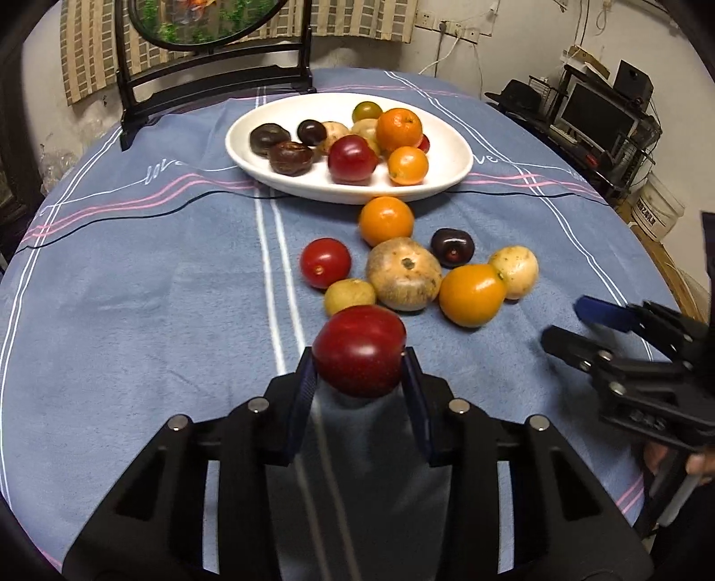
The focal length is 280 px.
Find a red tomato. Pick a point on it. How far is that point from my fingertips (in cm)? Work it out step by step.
Where the fingertips would meet: at (356, 355), depth ≈ 13.1 cm
Red tomato: at (324, 262), depth ≈ 15.3 cm
Ahead = object depth - fingertip depth = 15.3 - 13.1 = 2.2 cm
Right of the fingertips ≈ -1.8 cm
Down from the fingertips ≈ -4.7 cm
Total distance = √(ahead² + right² + down²) = √(2.2² + (-1.8)² + (-4.7)²) = 5.5 cm
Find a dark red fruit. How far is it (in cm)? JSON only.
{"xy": [359, 351], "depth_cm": 9.8}
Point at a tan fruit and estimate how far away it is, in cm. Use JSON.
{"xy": [403, 279], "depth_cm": 14.7}
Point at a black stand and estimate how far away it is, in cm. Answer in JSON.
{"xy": [214, 90], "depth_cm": 35.2}
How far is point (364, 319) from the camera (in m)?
0.106
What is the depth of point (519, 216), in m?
0.237
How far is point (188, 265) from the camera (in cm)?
16.5
